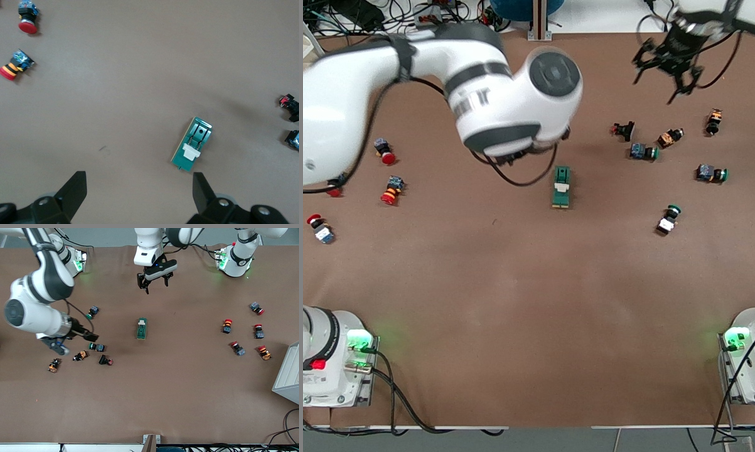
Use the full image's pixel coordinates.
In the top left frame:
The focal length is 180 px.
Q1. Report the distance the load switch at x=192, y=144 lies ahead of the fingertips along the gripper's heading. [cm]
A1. 23.8 centimeters

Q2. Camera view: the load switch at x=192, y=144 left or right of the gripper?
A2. right

